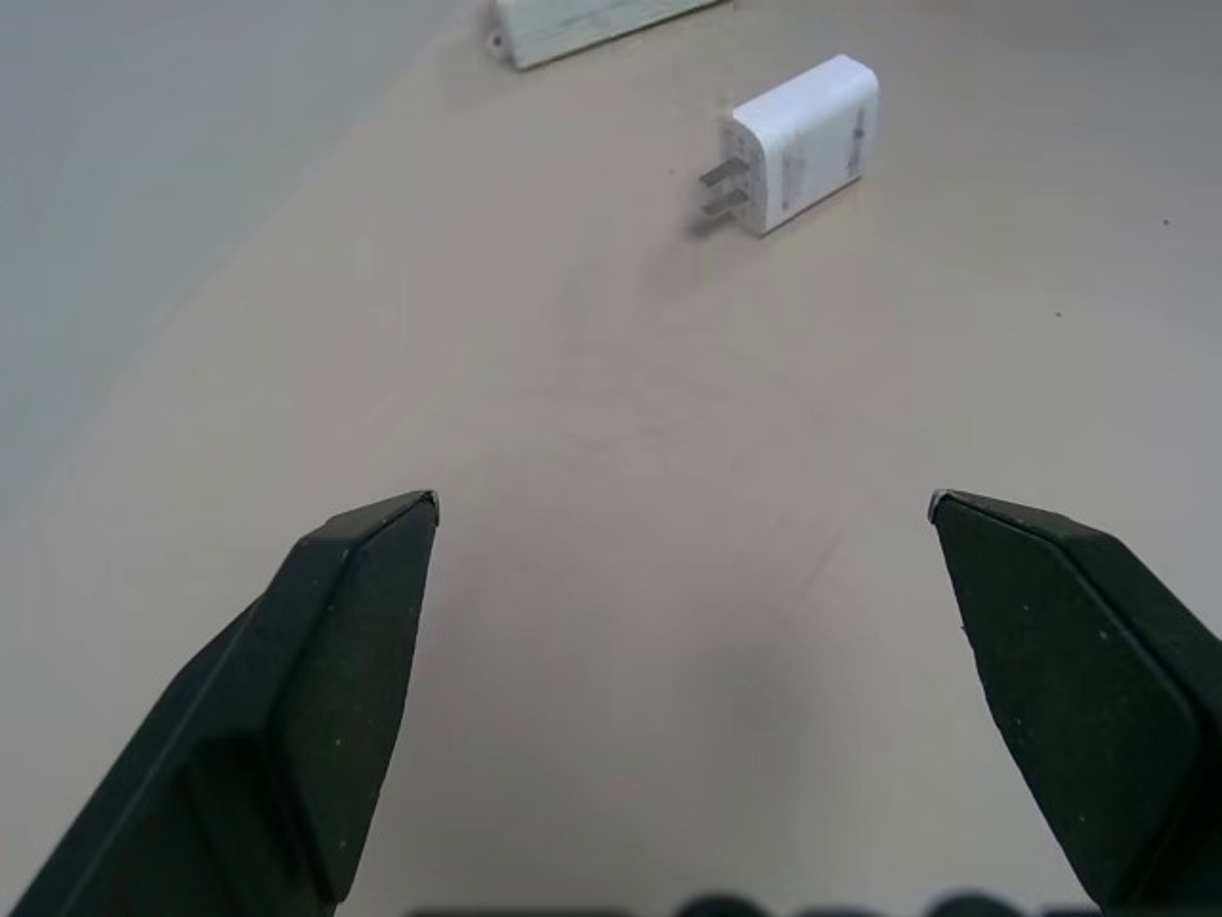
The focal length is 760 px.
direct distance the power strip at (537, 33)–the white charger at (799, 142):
13.0 cm
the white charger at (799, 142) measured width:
3.6 cm
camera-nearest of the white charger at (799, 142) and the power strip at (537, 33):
the white charger
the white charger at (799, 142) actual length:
5.4 cm
